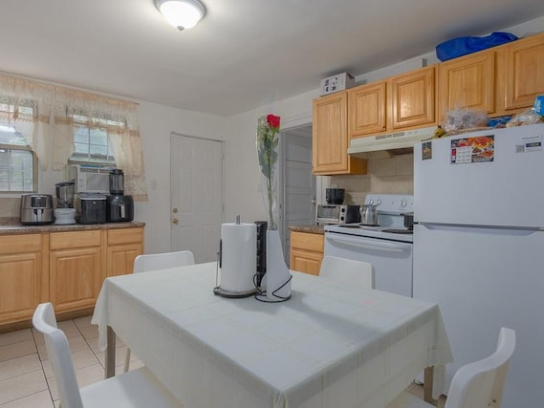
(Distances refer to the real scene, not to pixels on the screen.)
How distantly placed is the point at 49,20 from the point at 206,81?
1.39 m

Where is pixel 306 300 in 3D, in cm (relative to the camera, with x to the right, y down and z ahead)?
(13, 36, 115)

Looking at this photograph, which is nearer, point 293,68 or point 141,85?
point 293,68

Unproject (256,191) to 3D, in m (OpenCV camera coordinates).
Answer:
(-0.20, -0.17, 4.32)

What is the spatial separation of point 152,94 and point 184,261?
2.56 m

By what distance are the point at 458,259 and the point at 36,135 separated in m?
3.85

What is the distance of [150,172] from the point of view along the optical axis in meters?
4.08

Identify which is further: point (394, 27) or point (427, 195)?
point (394, 27)

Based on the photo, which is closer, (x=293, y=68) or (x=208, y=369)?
(x=208, y=369)

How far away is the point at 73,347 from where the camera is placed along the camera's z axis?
2.52 meters

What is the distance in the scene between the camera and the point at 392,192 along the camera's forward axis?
112 inches

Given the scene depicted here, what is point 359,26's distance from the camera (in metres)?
2.19

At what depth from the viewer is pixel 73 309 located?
10.0 feet

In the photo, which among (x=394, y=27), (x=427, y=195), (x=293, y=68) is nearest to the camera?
(x=427, y=195)

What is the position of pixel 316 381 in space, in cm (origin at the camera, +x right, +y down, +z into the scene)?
(10, 38, 66)

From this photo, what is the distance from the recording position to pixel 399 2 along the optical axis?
1920 millimetres

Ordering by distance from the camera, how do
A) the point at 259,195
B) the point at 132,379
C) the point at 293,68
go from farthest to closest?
the point at 259,195 → the point at 293,68 → the point at 132,379

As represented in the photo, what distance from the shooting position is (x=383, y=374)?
2.74 ft

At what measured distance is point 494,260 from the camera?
1.59 m

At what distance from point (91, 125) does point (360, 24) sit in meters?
2.98

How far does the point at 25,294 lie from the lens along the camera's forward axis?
9.29 ft

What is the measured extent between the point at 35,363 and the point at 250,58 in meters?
2.87

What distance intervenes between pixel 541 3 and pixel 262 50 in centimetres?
190
